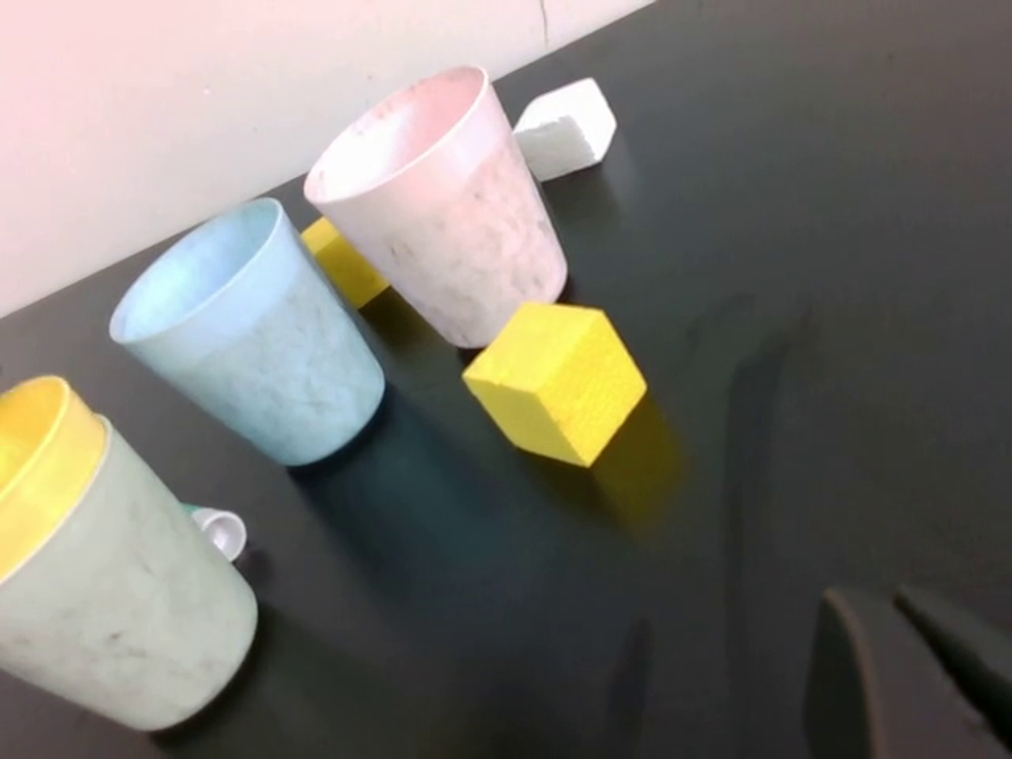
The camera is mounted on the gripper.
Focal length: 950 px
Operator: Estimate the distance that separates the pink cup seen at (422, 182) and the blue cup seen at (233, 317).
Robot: 64 mm
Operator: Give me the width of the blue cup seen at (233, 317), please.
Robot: 56 mm
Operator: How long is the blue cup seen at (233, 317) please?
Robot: 84 mm
